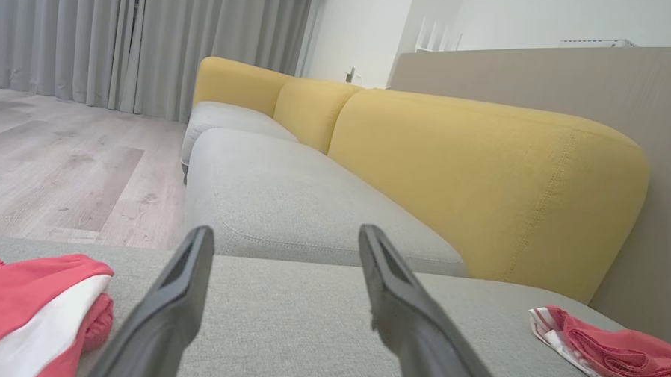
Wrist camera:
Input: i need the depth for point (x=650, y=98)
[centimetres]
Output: 91.5 centimetres
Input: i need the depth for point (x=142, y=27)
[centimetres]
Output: 305.6 centimetres
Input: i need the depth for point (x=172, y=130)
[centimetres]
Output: 290.9 centimetres
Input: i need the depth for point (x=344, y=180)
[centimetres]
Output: 110.9 centimetres
